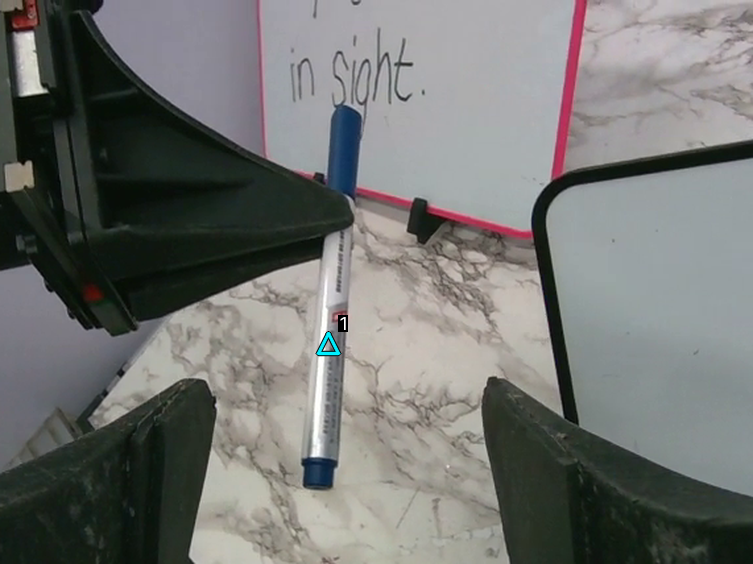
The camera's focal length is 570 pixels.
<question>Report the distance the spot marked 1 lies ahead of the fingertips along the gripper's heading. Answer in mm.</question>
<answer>25</answer>
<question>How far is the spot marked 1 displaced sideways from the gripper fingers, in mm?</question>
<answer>left by 6</answer>
